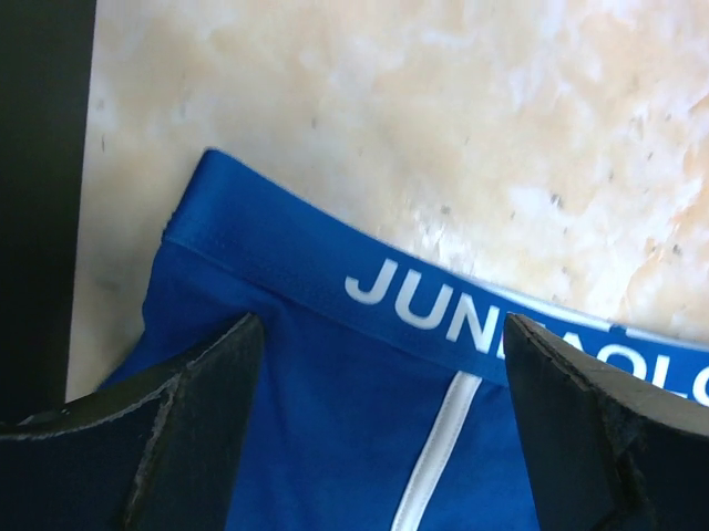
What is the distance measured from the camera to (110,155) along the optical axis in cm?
15.3

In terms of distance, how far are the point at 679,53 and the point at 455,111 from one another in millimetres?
100

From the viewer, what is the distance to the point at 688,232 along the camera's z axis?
7.23 inches

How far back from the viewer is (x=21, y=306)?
0.476ft

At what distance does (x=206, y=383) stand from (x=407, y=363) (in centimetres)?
7.6

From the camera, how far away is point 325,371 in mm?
159

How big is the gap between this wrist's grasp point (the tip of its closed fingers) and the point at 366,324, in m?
0.011

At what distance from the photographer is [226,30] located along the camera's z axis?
15.8 centimetres

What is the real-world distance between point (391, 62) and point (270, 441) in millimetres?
135

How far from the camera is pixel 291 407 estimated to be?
0.518 ft

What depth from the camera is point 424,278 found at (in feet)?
0.538

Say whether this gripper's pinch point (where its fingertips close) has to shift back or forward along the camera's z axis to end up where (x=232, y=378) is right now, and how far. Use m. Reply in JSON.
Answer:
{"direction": "back", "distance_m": 0.027}

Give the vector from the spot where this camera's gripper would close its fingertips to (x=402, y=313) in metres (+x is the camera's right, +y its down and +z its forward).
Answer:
(0.008, -0.003, 0.012)

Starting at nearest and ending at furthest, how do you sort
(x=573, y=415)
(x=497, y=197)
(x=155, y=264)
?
(x=573, y=415) → (x=155, y=264) → (x=497, y=197)

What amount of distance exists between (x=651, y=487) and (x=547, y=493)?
0.047 meters

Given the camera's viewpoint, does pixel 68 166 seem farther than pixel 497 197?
No

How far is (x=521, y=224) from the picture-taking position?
173 millimetres

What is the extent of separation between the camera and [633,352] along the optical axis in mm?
172

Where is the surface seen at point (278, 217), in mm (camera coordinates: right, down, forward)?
(-24, -15, 155)

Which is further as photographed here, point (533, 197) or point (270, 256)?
point (533, 197)

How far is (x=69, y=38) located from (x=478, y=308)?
0.156m

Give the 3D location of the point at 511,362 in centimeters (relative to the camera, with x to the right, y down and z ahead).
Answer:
(4.6, 2.9, 13.9)

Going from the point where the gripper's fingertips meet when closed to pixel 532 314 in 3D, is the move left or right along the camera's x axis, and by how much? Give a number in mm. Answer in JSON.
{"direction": "right", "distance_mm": 57}

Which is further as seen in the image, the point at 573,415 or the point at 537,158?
the point at 537,158

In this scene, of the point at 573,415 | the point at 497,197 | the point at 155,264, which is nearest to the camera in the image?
the point at 573,415

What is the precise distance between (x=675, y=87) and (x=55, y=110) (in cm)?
22.2

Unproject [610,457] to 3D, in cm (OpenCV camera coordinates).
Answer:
(4.2, 3.2, 7.6)
